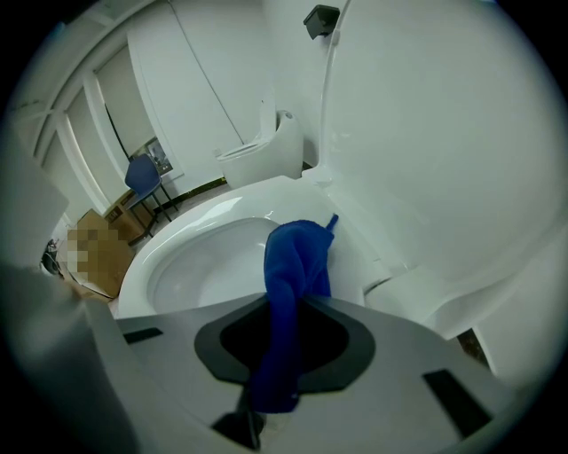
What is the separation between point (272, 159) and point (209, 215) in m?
0.712

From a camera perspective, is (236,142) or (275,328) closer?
(275,328)

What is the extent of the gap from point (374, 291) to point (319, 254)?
0.187ft

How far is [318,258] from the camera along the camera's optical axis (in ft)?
0.333

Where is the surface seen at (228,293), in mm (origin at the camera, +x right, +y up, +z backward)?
(-152, -168, -311)

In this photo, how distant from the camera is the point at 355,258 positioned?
120 mm

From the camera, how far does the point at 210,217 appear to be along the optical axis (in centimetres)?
27.7

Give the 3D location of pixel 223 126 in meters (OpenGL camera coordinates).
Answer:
(-0.727, 1.165, -1.222)

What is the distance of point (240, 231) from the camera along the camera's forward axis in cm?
29.9

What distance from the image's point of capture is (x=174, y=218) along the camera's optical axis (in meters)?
1.277

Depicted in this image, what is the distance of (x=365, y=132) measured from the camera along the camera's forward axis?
15.3cm

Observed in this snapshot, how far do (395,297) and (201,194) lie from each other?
1971mm

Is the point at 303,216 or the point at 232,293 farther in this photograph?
the point at 232,293

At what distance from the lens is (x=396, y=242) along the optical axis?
13.7 centimetres

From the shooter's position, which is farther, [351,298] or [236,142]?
[236,142]

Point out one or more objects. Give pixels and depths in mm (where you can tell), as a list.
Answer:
- blue cloth [298, 254]: 101 mm
- raised lid [426, 133]

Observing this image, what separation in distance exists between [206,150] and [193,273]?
1660mm

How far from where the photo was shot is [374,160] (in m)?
0.153
